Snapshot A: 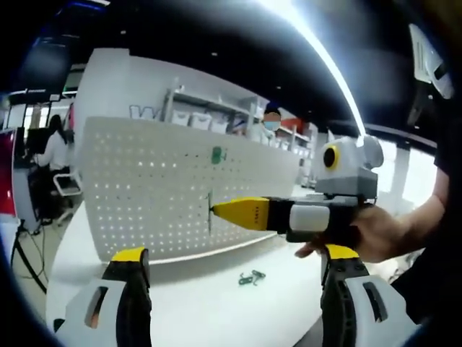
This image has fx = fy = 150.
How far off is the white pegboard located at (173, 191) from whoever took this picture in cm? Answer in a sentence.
The range from the camera to the white pegboard located at (173, 191) is 33.8 centimeters.
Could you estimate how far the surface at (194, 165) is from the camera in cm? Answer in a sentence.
The surface at (194, 165) is at a depth of 35.1 centimeters.
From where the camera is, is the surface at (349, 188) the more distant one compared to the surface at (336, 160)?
nope
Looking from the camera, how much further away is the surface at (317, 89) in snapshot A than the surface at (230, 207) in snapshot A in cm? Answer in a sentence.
The range offset of the surface at (317, 89) in snapshot A beyond the surface at (230, 207) in snapshot A is 250.8 centimeters.
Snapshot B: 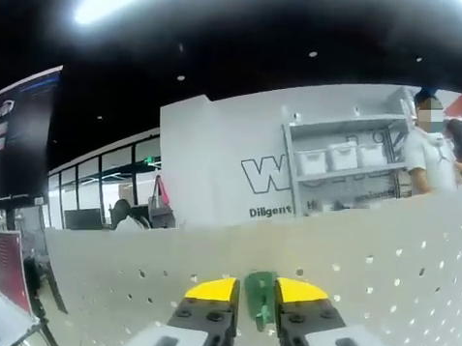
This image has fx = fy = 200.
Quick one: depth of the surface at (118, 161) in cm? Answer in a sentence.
The distance between the lens and the surface at (118, 161) is 395.0 centimeters.
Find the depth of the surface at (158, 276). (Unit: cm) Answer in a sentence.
From where the picture was taken, the surface at (158, 276) is about 14.4 centimeters away.
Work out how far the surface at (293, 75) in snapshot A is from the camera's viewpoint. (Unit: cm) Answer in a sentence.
The depth at the surface at (293, 75) in snapshot A is 238.6 centimeters.
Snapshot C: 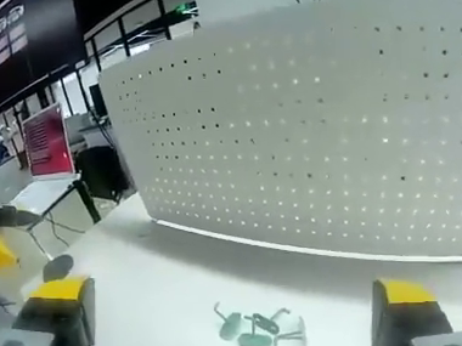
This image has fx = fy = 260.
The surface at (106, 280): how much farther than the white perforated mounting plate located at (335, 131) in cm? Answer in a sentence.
Measured from the camera, the surface at (106, 280) sits behind the white perforated mounting plate located at (335, 131) by 16.1 centimeters.
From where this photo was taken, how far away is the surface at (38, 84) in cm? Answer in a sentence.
The camera's distance to the surface at (38, 84) comes out to 56.2 centimeters.
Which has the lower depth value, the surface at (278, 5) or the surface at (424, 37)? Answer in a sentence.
Comparing the surface at (278, 5) and the surface at (424, 37), the smaller distance from the camera belongs to the surface at (424, 37).
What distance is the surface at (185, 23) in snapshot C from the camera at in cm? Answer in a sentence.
In camera coordinates, the surface at (185, 23) in snapshot C has a depth of 350.2 centimeters.
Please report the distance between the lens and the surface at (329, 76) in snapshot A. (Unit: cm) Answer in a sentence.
From the lens, the surface at (329, 76) in snapshot A is about 207.1 centimeters away.
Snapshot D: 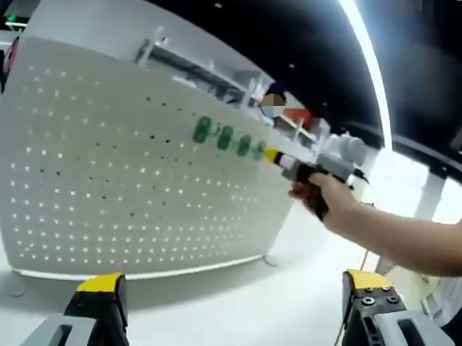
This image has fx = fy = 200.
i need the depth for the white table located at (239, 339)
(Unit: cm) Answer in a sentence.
The white table located at (239, 339) sits 27.7 centimeters from the camera.
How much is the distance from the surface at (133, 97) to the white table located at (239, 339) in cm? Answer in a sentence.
As the crow flies, the surface at (133, 97) to the white table located at (239, 339) is 43.5 centimeters.
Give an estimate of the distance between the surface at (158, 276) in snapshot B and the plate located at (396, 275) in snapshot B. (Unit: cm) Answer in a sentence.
The vector from the surface at (158, 276) in snapshot B to the plate located at (396, 275) in snapshot B has a length of 18.6 centimeters.
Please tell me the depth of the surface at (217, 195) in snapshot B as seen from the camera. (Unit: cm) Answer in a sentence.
Relative to the camera, the surface at (217, 195) in snapshot B sits at a depth of 273.8 centimeters.
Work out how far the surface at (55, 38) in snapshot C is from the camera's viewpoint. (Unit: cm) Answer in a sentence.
By my estimate, the surface at (55, 38) in snapshot C is 50.8 centimeters from the camera.
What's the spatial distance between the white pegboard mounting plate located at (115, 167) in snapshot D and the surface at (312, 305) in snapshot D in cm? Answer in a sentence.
The straight-line distance between the white pegboard mounting plate located at (115, 167) in snapshot D and the surface at (312, 305) in snapshot D is 55.8 centimeters.
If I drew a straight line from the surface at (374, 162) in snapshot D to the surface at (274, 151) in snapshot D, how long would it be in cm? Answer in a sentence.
The distance from the surface at (374, 162) in snapshot D to the surface at (274, 151) in snapshot D is 534.7 centimeters.
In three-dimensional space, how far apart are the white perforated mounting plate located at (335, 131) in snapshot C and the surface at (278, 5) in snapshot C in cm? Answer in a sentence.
The estimated distance from the surface at (278, 5) in snapshot C to the white perforated mounting plate located at (335, 131) in snapshot C is 271.6 centimeters.
